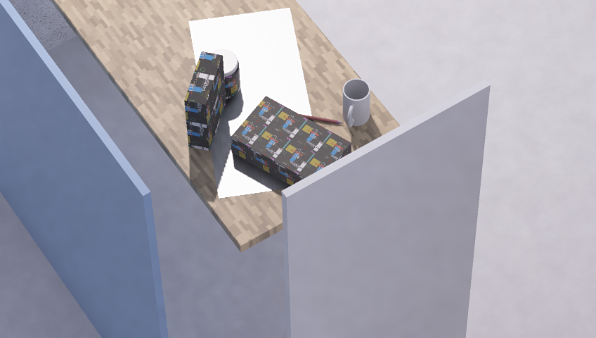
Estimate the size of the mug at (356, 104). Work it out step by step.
Physical size: about 11.8 cm
Edges: (356, 79), (356, 125)
Size in the image = 125 - 79 = 46 px
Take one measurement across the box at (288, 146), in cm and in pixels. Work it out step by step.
Physical size: about 16.6 cm
Edges: (273, 175), (305, 117)
Size in the image = sqrt((305 - 273)^2 + (175 - 117)^2) = 66 px
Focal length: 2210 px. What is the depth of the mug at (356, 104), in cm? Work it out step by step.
Depth = focal length * physical size / size in the image = 2210 * 11.8 / 46 = 566.9 cm
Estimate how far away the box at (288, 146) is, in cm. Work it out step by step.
Depth = focal length * physical size / size in the image = 2210 * 16.6 / 66 = 555.8 cm
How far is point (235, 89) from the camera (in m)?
5.579
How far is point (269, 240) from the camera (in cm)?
624.6
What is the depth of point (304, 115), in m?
5.556
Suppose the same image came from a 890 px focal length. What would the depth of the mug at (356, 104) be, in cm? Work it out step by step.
Depth = focal length * physical size / size in the image = 890 * 11.8 / 46 = 228.3 cm
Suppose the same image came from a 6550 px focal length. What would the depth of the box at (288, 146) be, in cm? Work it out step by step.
Depth = focal length * physical size / size in the image = 6550 * 16.6 / 66 = 1647.4 cm
